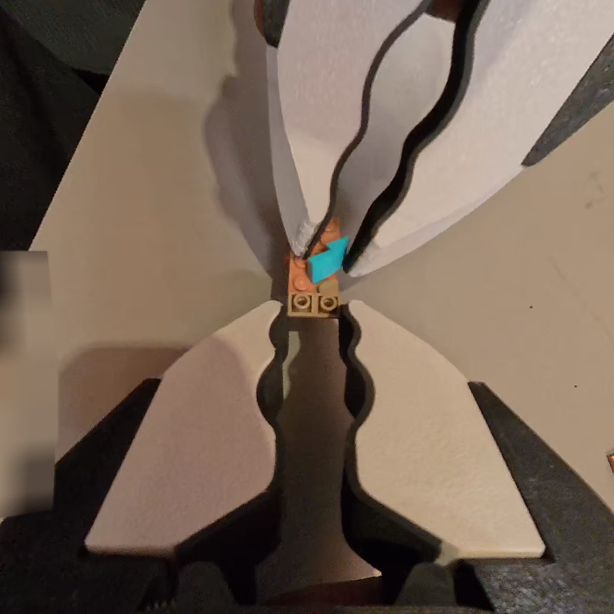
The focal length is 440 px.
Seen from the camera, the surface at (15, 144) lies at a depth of 8.1 inches.
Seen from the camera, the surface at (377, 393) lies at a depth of 3.5 inches.
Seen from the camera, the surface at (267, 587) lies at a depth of 5.0 inches.
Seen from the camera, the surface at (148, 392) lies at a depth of 3.6 inches.
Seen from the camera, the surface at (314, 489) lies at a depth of 5.6 inches.
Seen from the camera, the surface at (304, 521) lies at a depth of 5.4 inches.
